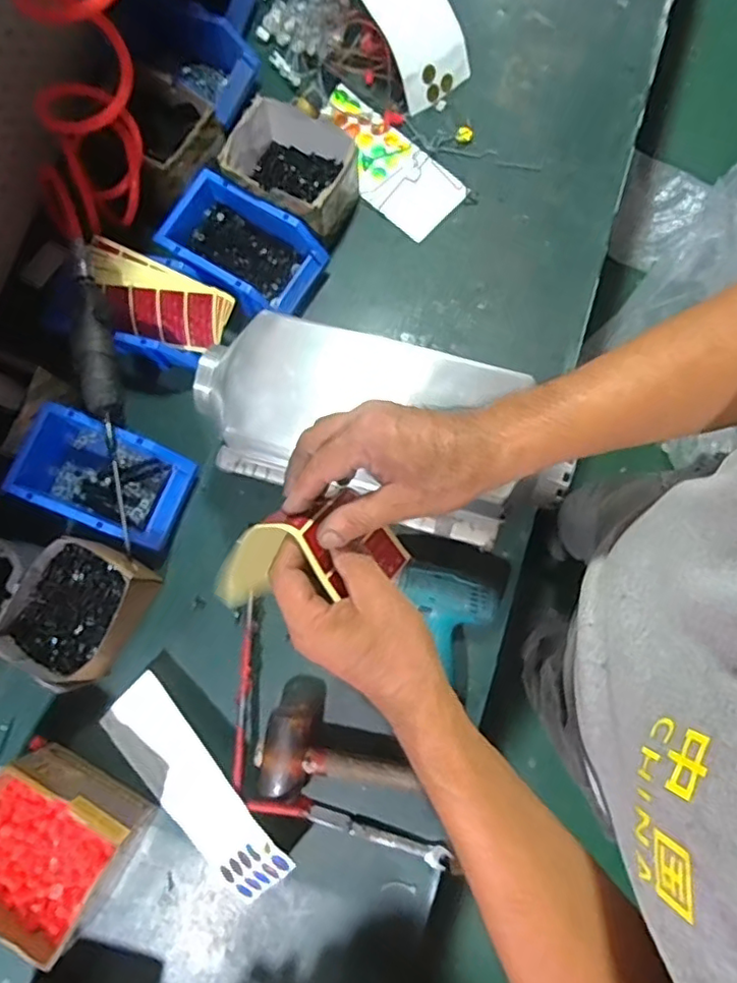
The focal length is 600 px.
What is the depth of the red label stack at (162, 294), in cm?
72.6
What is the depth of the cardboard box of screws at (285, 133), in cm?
76.8
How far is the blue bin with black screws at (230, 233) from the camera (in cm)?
76.0
